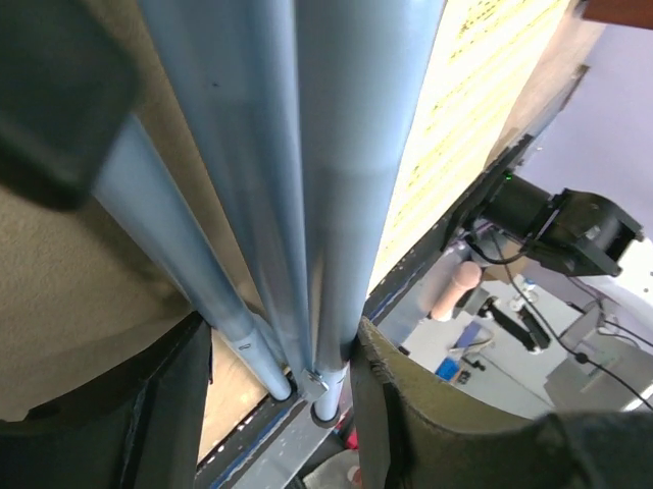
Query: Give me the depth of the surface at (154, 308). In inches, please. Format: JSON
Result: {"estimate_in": 5.0}
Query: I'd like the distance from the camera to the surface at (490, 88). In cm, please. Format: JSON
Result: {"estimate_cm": 28.2}
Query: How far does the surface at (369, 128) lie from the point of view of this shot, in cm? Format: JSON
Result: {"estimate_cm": 6.8}
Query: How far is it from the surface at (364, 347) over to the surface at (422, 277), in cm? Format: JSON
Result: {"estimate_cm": 43.9}
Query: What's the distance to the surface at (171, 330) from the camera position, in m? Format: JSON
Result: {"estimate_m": 0.119}
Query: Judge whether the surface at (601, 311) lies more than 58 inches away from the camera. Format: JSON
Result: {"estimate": false}
